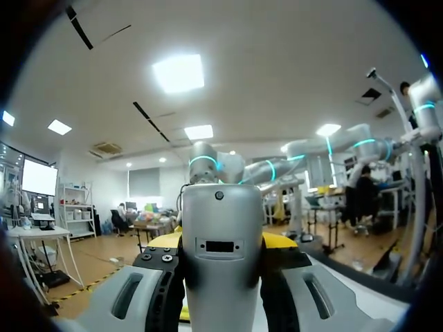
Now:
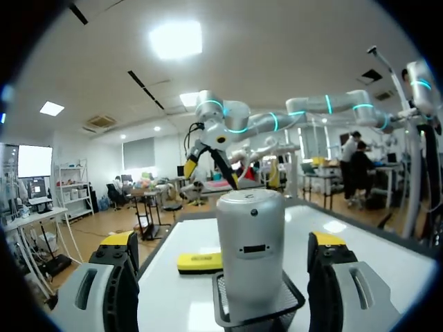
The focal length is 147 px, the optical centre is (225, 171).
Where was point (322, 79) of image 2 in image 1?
[323, 106]
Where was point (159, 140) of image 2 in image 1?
[165, 171]
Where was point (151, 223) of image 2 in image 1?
hidden
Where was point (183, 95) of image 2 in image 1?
[187, 129]
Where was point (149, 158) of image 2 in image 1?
[154, 188]
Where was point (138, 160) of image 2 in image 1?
[143, 189]
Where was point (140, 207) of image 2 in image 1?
[143, 236]
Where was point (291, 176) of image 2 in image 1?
[295, 210]
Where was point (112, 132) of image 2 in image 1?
[118, 159]
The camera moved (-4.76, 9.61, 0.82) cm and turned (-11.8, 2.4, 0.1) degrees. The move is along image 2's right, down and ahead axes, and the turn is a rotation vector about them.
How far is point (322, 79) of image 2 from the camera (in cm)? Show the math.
Same point in image 1: (323, 106)
Lens distortion: too large to triangulate
Depth by eye ≈ 212.3 cm
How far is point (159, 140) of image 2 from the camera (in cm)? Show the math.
Same point in image 1: (165, 171)
Lens distortion: too large to triangulate
Depth by eye ≈ 468.6 cm
